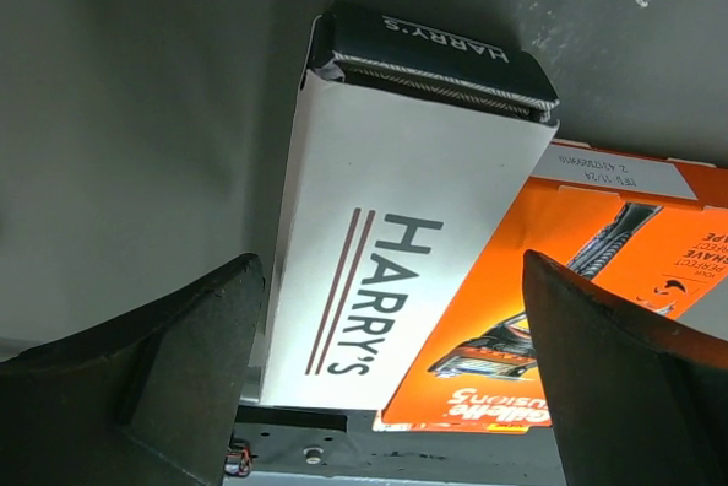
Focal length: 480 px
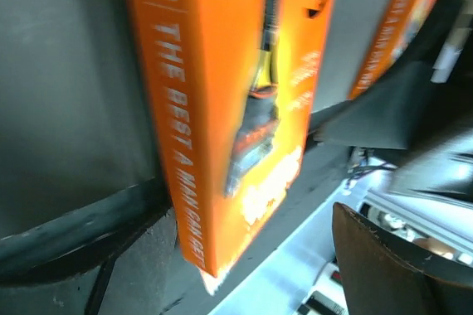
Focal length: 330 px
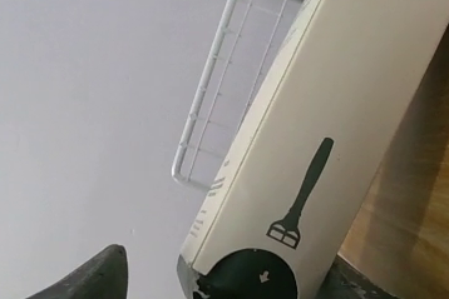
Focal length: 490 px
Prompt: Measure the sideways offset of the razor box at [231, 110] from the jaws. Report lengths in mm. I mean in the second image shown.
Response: left 8 mm

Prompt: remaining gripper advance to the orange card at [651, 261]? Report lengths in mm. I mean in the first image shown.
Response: 10 mm

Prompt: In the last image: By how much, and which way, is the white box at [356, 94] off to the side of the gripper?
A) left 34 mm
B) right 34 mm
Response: B

